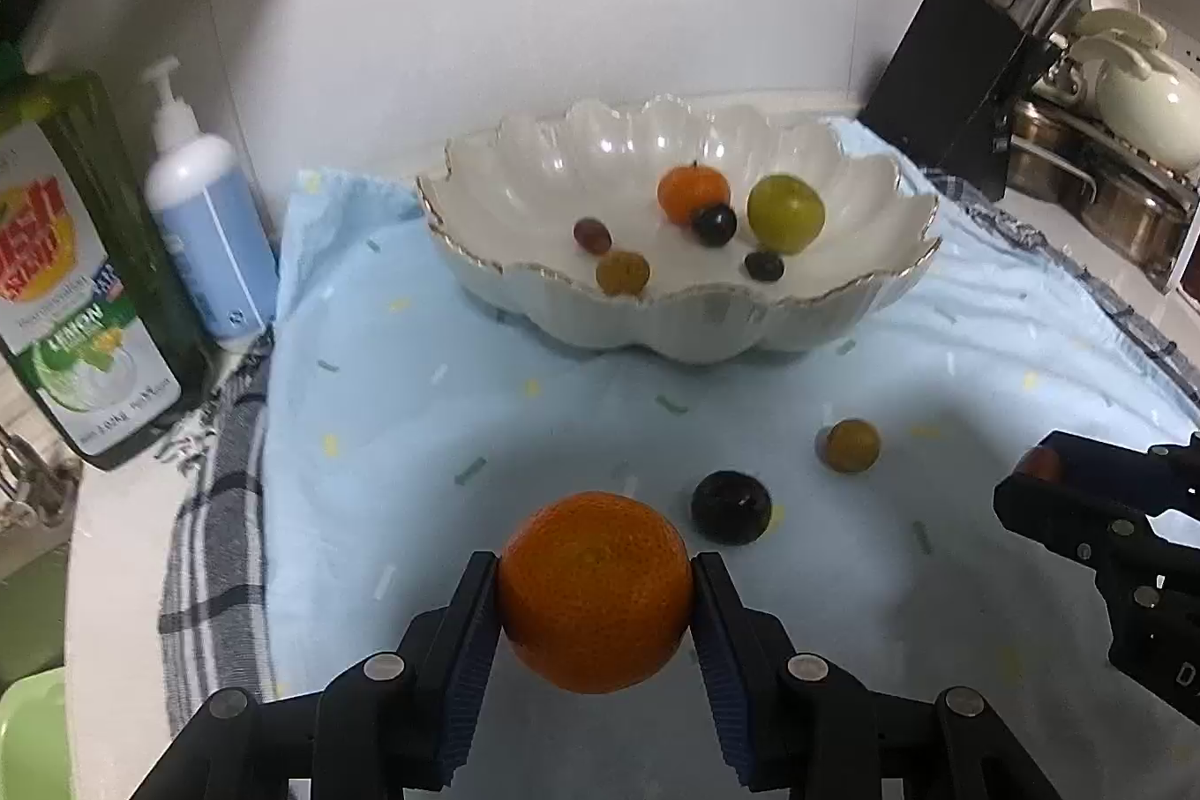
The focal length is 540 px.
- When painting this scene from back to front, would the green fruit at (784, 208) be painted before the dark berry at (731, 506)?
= yes
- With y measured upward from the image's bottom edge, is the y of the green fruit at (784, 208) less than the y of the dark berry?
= no
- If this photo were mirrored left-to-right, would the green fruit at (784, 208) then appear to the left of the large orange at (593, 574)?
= yes
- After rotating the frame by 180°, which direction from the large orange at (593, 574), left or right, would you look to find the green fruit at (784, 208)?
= left
